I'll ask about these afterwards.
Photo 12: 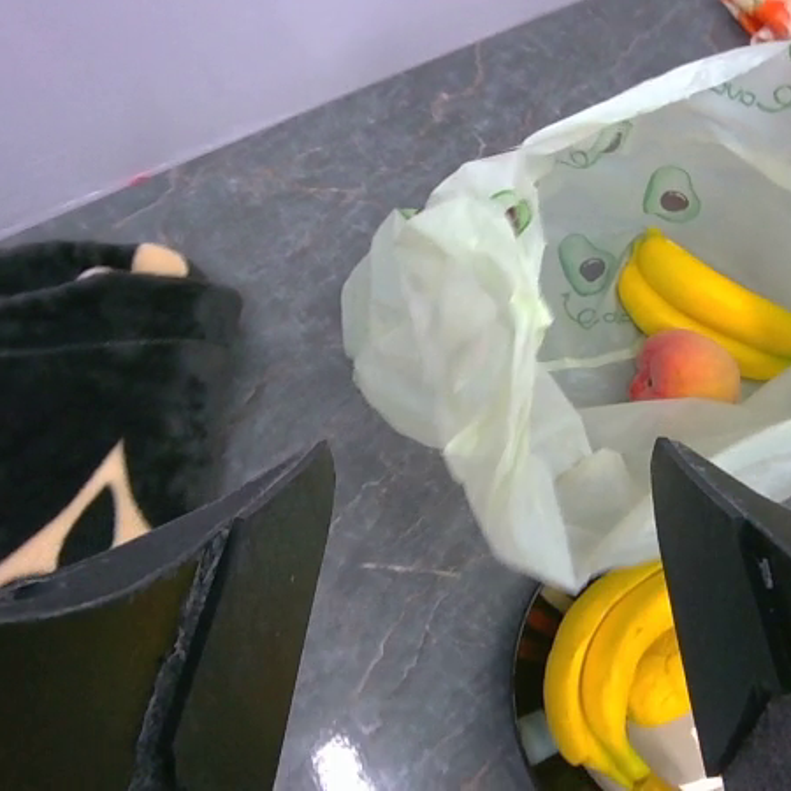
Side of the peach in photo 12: right.
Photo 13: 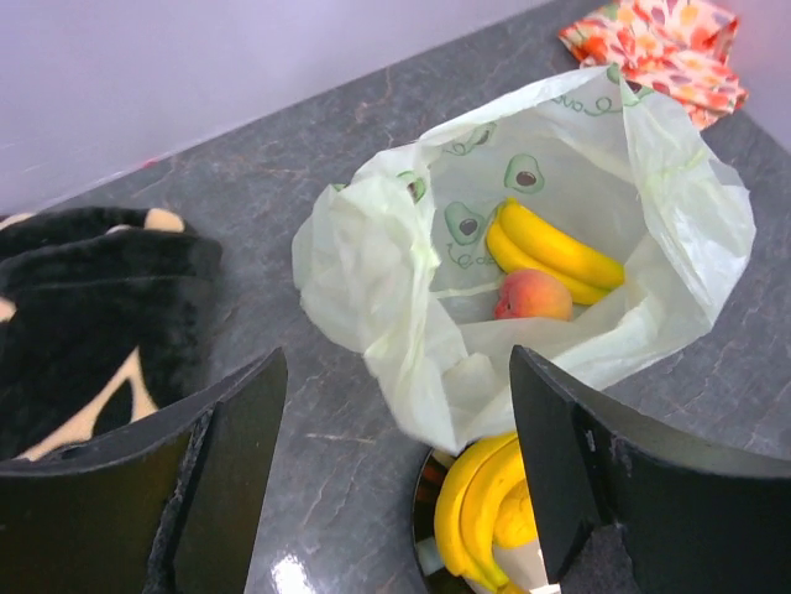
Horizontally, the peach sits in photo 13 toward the right.
